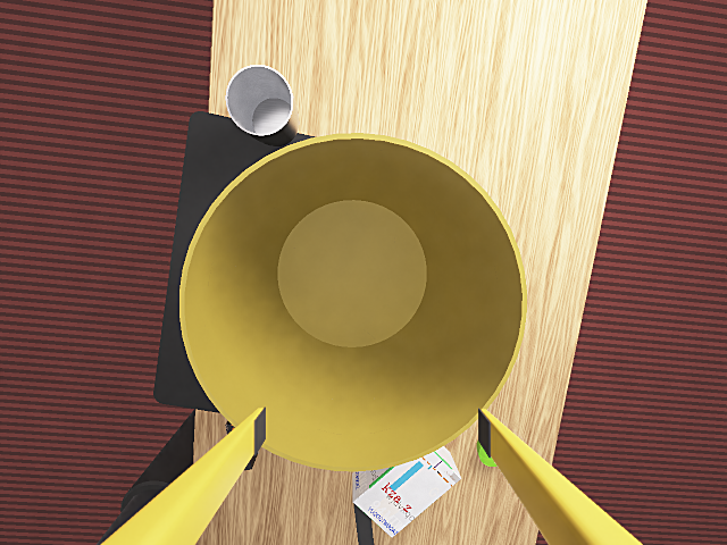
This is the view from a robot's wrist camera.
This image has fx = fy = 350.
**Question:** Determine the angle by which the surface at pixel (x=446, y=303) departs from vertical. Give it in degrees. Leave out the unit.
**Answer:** 16

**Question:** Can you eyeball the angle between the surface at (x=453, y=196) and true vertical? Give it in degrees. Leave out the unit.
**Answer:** 4

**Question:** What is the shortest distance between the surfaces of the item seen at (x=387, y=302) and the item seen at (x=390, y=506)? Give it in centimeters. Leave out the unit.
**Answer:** 9.8

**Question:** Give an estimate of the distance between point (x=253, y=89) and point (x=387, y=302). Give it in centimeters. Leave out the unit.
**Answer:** 28.7

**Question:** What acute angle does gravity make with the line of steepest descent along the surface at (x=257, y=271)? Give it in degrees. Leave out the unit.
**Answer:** 16

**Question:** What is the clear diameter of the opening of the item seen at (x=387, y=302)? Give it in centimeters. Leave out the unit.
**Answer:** 25.1

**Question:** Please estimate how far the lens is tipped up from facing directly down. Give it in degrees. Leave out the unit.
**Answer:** 9

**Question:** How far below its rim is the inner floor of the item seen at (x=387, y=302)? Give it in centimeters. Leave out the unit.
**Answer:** 18.2

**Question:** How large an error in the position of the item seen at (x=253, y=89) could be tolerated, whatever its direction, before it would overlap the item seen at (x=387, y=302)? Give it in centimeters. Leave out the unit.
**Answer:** 5.1

